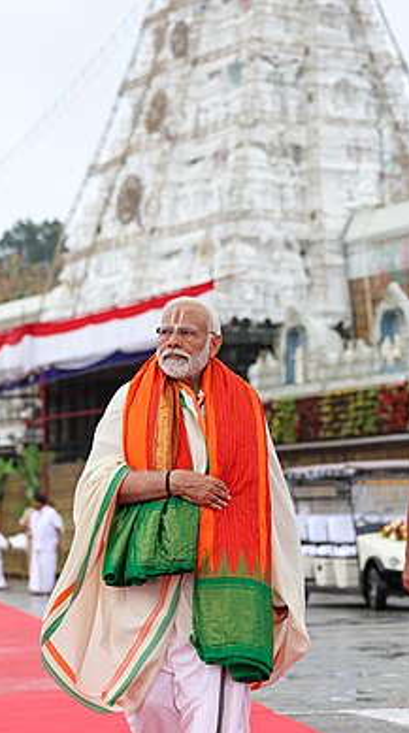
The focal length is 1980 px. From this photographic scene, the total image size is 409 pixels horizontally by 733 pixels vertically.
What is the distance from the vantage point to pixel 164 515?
6055 mm

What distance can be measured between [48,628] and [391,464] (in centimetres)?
1782

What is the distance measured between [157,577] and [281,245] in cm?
3784

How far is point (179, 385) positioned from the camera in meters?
6.25

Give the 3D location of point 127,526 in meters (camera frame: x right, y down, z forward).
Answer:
(-0.24, 0.49, 6.10)

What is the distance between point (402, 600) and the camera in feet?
82.0

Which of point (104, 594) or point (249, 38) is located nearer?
point (104, 594)

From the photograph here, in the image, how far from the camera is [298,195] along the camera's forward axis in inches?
1752

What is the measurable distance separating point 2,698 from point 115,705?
18.2 ft

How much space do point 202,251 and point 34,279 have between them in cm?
3599

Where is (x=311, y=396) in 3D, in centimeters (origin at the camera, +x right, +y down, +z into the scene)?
(189, 53, 3487)

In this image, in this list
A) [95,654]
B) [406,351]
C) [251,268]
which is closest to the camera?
[95,654]

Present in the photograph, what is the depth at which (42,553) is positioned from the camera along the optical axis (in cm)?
2954

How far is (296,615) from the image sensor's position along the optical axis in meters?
6.22

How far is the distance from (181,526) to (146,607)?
292 millimetres

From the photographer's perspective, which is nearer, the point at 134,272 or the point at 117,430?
the point at 117,430

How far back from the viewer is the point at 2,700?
11.3m

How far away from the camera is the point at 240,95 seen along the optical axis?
4523 centimetres

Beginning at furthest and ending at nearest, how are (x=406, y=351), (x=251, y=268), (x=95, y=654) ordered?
(x=251, y=268)
(x=406, y=351)
(x=95, y=654)

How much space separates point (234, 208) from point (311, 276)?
7.77 feet

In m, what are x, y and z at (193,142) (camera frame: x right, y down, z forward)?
(-0.27, -5.31, 46.84)

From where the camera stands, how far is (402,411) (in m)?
31.5

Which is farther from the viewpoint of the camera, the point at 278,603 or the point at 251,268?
the point at 251,268
